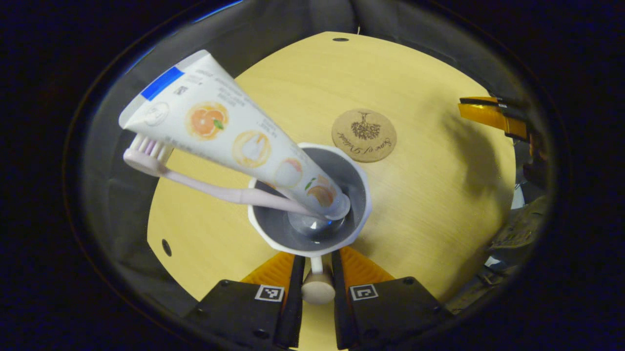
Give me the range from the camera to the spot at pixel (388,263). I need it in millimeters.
147 mm
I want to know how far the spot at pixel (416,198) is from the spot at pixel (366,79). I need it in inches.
8.6 in
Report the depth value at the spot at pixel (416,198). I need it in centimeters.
15.7 cm
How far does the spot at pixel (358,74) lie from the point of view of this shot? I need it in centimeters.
19.9 cm
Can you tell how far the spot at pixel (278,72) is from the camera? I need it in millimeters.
226 mm
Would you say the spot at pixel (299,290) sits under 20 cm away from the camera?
yes
